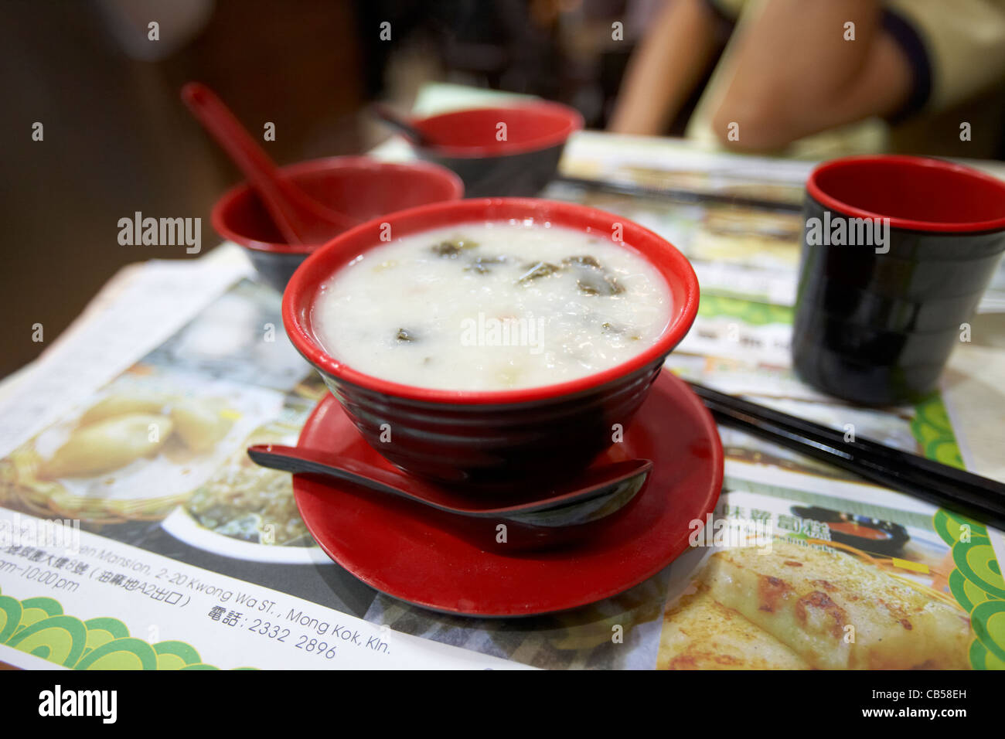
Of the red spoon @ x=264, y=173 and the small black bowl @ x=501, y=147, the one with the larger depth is the small black bowl.
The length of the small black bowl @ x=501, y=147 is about ten centimetres.
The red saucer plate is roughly thirteen centimetres across.
